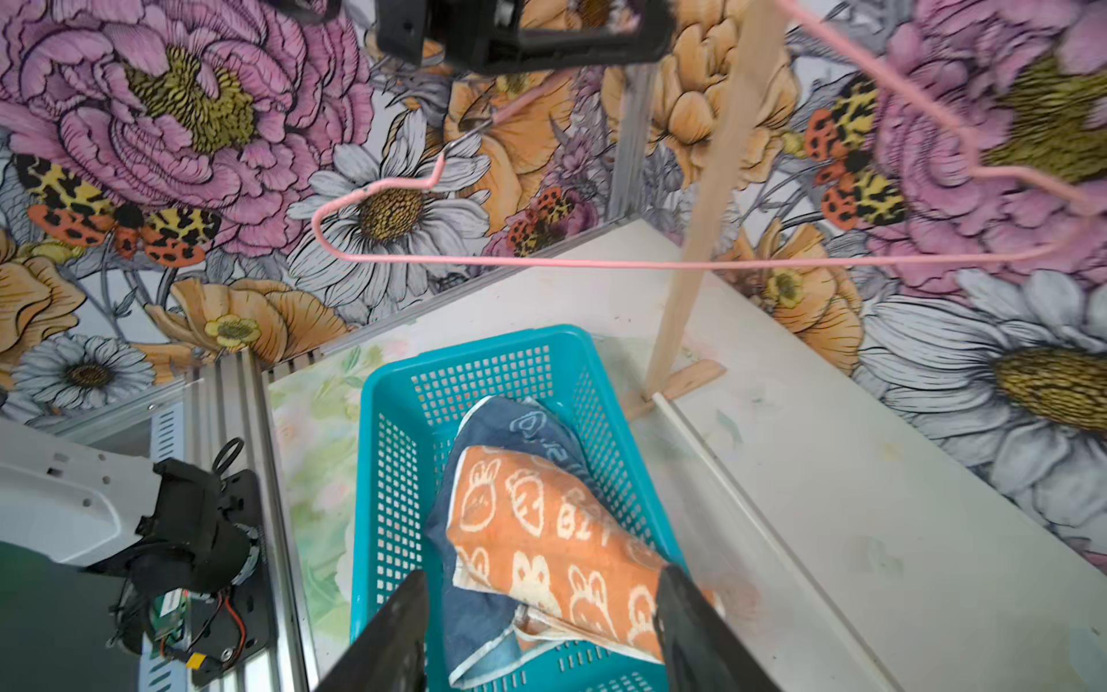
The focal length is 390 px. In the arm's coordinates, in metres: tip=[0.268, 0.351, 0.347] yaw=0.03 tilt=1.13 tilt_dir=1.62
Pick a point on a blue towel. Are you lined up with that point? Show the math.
Blue towel: at (516, 426)
Where the gripper would land if it went straight down: (560, 662)
Gap right in the image ≈ -0.048 m
Gap up in the image ≈ 0.214 m
Image right, in the arm's axes = (cos(yaw), sin(yaw)) = (cos(0.03), sin(0.03)) = (1.000, 0.030)
Image up, in the arm's axes = (-sin(yaw), cos(yaw)) = (-0.030, 1.000)
Move = gap right × image right + gap up × image up = -0.048 × (1.000, 0.030) + 0.214 × (-0.030, 1.000) = (-0.054, 0.213) m
New position = tip + move = (0.268, 0.351) + (-0.054, 0.213) = (0.214, 0.564) m
Distance to move = √((-0.054)² + 0.213²) = 0.220 m
Lined up (within 0.02 m)? 0.220 ≥ 0.02, so no
